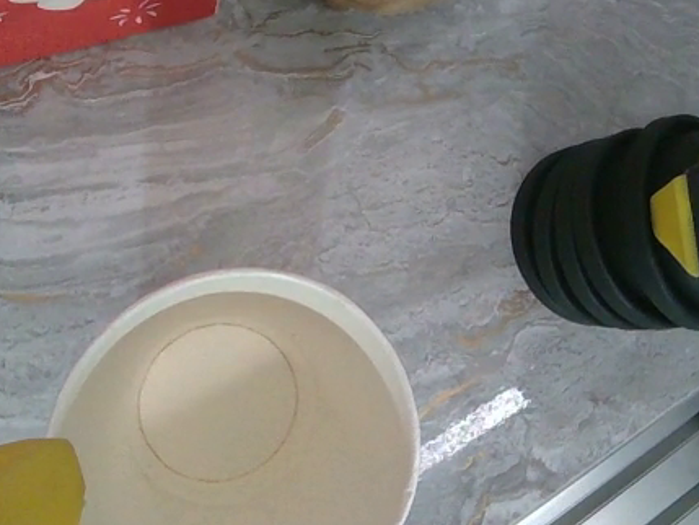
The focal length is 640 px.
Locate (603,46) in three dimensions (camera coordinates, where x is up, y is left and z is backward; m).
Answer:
(0.115, -0.135, -0.326)

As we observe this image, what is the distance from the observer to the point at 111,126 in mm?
262

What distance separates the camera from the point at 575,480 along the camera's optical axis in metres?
0.300

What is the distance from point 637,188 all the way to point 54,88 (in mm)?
232

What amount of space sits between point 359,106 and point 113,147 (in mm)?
106

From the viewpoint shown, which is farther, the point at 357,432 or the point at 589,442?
the point at 589,442

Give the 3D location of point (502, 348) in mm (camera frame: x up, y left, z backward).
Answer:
(-40, -71, -296)

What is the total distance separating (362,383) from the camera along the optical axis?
0.605 ft

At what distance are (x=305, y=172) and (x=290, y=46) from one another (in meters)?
0.057

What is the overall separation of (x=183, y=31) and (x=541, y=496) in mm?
262

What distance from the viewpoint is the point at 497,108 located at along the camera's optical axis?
306 millimetres

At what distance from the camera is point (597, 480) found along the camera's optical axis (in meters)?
0.302

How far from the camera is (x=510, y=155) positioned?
0.306 metres

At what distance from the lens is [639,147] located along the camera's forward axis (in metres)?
0.243

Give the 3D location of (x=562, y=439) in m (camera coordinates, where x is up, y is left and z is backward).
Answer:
(-0.083, -0.101, -0.299)

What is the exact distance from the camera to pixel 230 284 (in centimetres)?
16.2

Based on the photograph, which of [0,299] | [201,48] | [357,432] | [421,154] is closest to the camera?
[357,432]

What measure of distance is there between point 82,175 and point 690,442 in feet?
1.026

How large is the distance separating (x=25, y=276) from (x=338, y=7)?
0.175 m

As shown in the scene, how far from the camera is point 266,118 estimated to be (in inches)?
10.93

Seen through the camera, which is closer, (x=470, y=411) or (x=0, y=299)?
(x=0, y=299)

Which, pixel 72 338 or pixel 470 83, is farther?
pixel 470 83

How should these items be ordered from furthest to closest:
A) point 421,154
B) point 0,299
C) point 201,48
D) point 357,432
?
point 421,154 → point 201,48 → point 0,299 → point 357,432
